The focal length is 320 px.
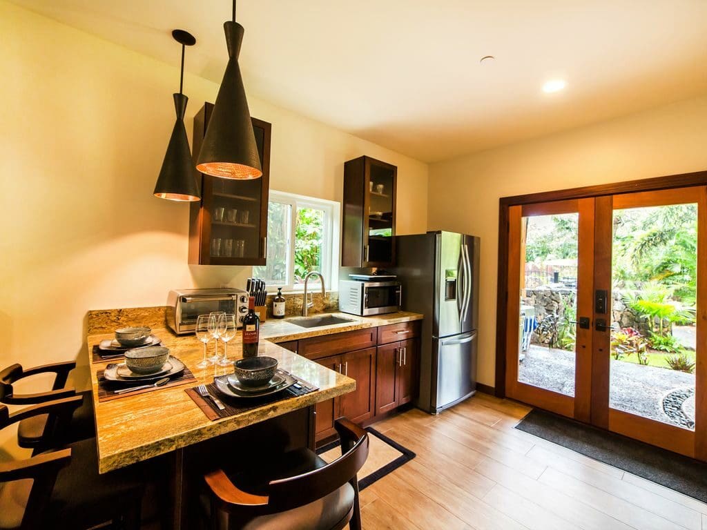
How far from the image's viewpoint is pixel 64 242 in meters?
1.91

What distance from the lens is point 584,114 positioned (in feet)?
9.06

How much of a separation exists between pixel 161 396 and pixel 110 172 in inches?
64.1

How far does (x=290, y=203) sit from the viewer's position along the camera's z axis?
9.87 feet

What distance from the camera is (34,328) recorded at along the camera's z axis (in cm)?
183

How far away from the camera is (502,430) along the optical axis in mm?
2756

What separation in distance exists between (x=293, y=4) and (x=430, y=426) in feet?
10.5

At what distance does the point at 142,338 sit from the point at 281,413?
1078 mm

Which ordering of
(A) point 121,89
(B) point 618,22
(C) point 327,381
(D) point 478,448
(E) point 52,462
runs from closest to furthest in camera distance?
1. (E) point 52,462
2. (C) point 327,381
3. (B) point 618,22
4. (A) point 121,89
5. (D) point 478,448

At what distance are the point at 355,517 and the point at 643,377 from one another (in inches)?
110

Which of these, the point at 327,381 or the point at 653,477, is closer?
the point at 327,381

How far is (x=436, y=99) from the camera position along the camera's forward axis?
261 centimetres

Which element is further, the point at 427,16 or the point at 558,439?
the point at 558,439

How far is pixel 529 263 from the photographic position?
3.31 metres

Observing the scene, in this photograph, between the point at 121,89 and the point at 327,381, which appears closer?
the point at 327,381

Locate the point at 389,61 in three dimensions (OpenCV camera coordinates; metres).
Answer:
(0.24, -1.37, 2.15)

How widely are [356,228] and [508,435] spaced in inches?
88.7

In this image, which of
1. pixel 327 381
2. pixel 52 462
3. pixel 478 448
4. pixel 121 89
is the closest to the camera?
pixel 52 462

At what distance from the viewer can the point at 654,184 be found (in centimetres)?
258

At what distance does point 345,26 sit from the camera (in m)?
1.84

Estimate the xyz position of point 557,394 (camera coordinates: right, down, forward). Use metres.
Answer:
(1.97, 1.25, 3.07)

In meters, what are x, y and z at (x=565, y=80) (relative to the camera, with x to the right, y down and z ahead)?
(1.51, -1.32, 2.27)

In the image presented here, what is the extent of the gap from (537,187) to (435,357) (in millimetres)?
2010
